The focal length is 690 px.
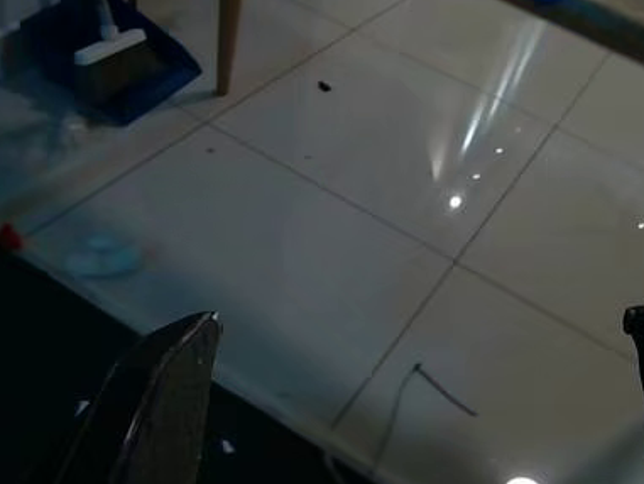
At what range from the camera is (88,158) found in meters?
1.23

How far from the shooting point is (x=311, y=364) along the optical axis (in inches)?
38.87

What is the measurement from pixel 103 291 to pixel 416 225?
0.53 m

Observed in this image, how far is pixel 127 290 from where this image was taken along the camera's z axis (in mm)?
1042

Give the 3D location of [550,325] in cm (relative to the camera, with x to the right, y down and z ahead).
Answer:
(36.8, 13.5, 108.7)

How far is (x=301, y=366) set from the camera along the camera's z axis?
0.98m

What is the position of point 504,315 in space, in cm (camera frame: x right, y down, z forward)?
(29.4, 11.8, 109.1)

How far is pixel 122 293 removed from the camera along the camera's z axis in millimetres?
1035

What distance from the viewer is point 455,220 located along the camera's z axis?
4.033ft

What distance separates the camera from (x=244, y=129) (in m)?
1.34

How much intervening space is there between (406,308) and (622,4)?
78.2 centimetres

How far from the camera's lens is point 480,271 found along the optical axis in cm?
115.3

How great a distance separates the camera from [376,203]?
48.70 inches

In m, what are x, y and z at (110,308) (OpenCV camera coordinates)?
(-0.300, 0.095, 1.013)

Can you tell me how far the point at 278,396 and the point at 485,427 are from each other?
11.45 inches
